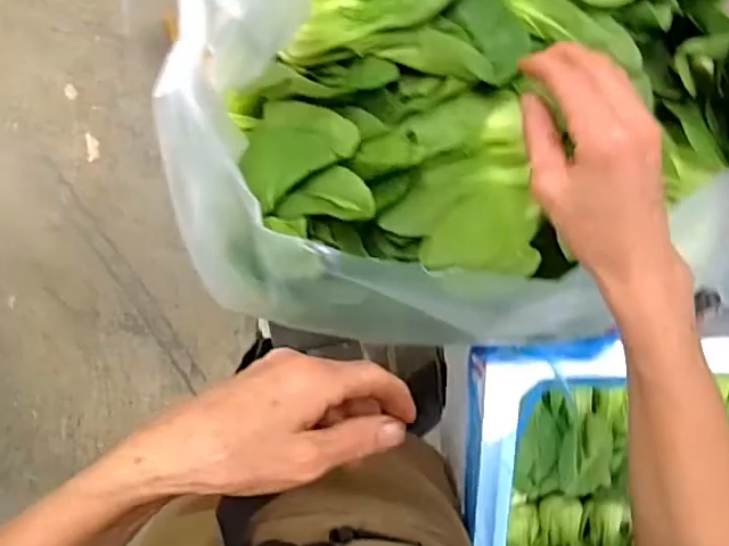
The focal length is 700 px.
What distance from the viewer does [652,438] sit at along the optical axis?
35.4 cm

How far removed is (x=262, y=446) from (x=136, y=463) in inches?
2.38

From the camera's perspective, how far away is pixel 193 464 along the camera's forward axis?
0.306m

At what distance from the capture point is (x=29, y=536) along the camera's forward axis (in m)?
0.309

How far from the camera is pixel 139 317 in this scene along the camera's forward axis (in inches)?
53.40

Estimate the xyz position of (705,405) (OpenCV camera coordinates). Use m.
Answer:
(0.181, 0.071, 0.338)

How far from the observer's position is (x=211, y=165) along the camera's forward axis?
0.369 metres

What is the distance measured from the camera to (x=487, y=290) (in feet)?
1.436

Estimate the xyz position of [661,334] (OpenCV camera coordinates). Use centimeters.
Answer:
(15.2, 3.2, 33.5)

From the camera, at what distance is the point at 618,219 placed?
32.8 cm

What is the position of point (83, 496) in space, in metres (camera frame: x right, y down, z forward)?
(-0.134, 0.108, 0.306)

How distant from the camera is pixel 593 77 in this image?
334mm

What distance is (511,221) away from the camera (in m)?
0.466
